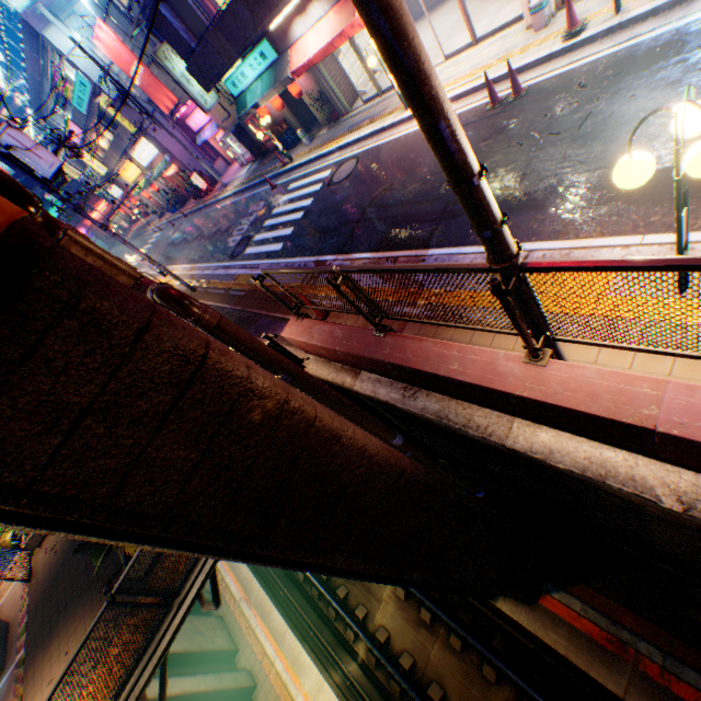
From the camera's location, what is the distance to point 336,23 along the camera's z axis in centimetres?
1157

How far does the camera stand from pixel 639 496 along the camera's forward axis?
10.7 feet

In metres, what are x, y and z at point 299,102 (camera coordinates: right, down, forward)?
(-2.71, -13.22, 18.67)

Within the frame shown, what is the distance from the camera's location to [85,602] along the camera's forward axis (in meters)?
8.27

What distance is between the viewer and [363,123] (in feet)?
45.6

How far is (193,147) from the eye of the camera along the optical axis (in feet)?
87.5

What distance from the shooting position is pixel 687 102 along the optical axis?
249 centimetres

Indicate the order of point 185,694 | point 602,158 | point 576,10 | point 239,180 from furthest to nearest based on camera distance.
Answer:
point 239,180 → point 185,694 → point 576,10 → point 602,158

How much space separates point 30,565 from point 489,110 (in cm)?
1903

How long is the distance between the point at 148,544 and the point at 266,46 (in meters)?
17.6

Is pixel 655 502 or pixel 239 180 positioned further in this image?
pixel 239 180

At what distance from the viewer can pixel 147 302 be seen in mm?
2311

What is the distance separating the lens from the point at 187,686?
9.88 meters

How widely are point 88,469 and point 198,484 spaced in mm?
707

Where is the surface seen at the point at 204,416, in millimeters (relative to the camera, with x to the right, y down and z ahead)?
(-1046, 474, 2508)

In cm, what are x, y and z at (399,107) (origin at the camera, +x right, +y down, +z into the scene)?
(172, -854, 1234)

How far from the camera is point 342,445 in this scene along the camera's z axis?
3436 mm

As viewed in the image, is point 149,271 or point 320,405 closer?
point 320,405

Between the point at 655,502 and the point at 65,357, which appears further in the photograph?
the point at 655,502

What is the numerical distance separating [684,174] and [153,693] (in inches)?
574

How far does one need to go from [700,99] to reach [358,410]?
7.19m

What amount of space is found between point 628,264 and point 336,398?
3698 millimetres

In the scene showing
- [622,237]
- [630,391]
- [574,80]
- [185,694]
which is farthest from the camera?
[185,694]
